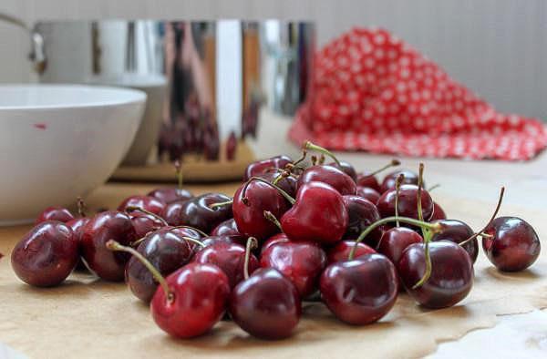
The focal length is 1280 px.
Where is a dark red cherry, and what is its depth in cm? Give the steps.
Pixel: (190, 301)
Edge pixels: (159, 327), (223, 272)
Span in pixels = sqrt((223 - 159)^2 + (327 - 272)^2) = 84 px
Actual span: about 2.8 cm
Distance from the camera = focal length * actual span / span in pixels = 1280 * 2.8 / 84 = 42.7 cm
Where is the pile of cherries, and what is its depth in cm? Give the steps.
Pixel: (277, 248)
Edge pixels: (15, 255), (536, 241)
Span in pixels = sqrt((536 - 15)^2 + (255 - 241)^2) = 521 px
Actual span: about 18.9 cm
Distance from the camera = focal length * actual span / span in pixels = 1280 * 18.9 / 521 = 46.4 cm
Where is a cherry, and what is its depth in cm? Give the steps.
Pixel: (360, 289)
Edge pixels: (321, 297), (396, 280)
Span in pixels = sqrt((396 - 321)^2 + (297 - 280)^2) = 77 px
Actual span: about 2.6 cm
Distance from the camera = focal length * actual span / span in pixels = 1280 * 2.6 / 77 = 43.2 cm
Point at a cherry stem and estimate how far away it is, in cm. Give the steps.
Pixel: (392, 220)
Edge pixels: (356, 240), (439, 223)
Span in pixels = sqrt((439 - 356)^2 + (240 - 223)^2) = 85 px
Actual span: about 2.8 cm
Distance from the camera = focal length * actual span / span in pixels = 1280 * 2.8 / 85 = 42.2 cm
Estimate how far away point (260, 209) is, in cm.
47.3
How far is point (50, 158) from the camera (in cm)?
58.6
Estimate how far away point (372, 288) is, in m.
0.430
